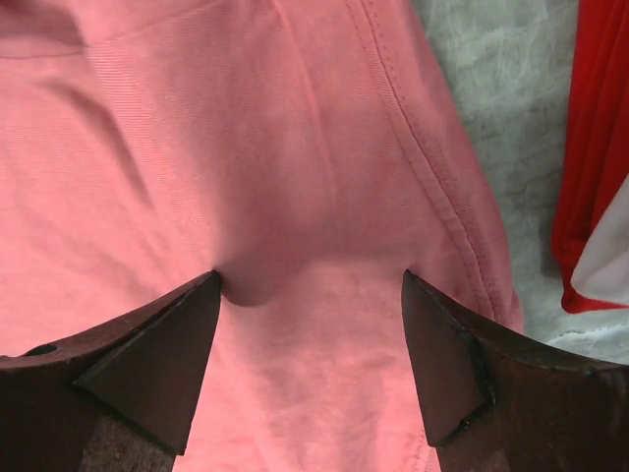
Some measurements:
| the pink cloth located at (276,143) distance to camera | 5.1 in |
| the pink cloth located at (276,143) lateral side | left |
| the red cloth located at (597,143) L-R distance from jaws | 3.3 in to the right |
